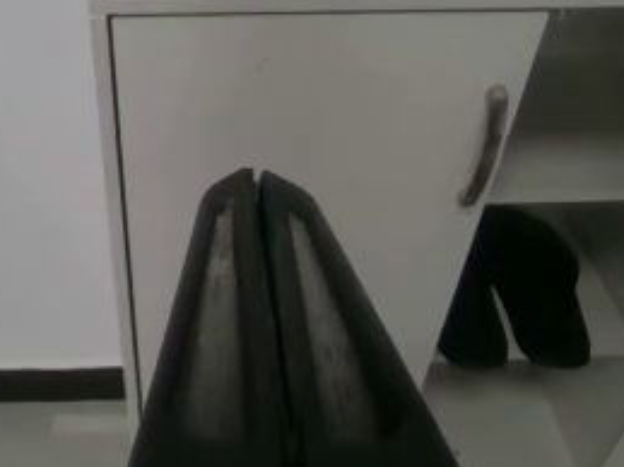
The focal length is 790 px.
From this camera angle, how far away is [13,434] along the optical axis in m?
0.996

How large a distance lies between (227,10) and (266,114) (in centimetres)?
7.0

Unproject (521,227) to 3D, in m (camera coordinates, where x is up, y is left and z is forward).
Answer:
(0.007, -0.212, 0.870)

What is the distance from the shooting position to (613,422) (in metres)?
0.840

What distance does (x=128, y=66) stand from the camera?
0.409 m

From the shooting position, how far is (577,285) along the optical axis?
2.819 feet

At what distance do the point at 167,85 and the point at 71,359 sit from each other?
0.668 m

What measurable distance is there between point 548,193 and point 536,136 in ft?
0.243

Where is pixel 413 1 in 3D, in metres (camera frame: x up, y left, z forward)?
(0.121, -0.050, 0.422)

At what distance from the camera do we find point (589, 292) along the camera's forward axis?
856 millimetres

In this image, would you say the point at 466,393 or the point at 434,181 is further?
the point at 466,393

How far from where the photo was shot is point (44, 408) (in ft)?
3.374

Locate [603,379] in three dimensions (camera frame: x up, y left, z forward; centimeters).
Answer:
(-14.7, -28.9, 85.7)

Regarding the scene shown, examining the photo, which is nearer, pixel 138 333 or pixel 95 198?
pixel 138 333

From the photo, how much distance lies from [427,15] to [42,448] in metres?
0.799

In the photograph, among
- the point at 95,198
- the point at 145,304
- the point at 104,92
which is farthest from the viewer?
the point at 95,198

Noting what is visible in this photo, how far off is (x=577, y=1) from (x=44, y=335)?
2.442 ft

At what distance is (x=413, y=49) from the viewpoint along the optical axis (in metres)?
0.443

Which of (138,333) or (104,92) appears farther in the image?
(138,333)

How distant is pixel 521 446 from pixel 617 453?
5.87 inches

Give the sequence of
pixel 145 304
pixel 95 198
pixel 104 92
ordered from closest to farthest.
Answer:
pixel 104 92 < pixel 145 304 < pixel 95 198

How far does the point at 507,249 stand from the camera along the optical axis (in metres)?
0.857

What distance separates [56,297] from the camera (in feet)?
3.006
